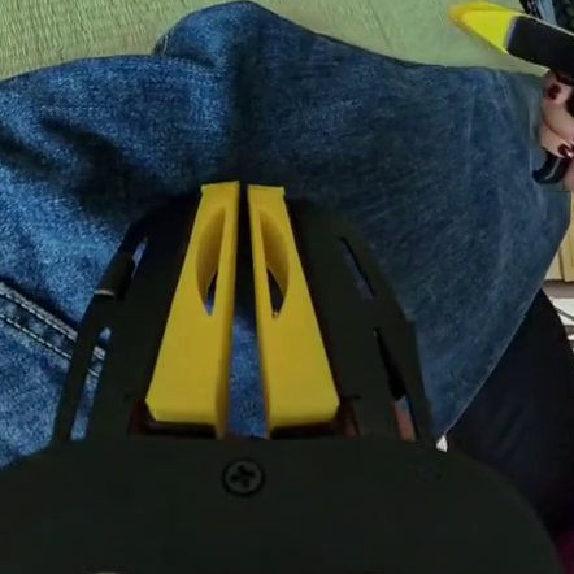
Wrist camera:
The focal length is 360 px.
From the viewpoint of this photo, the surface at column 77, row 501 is 2 inches away.
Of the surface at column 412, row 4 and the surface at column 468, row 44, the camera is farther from the surface at column 468, row 44.
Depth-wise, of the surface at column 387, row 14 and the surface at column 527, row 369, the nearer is the surface at column 387, row 14.
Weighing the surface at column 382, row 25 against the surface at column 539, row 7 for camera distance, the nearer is the surface at column 382, row 25.
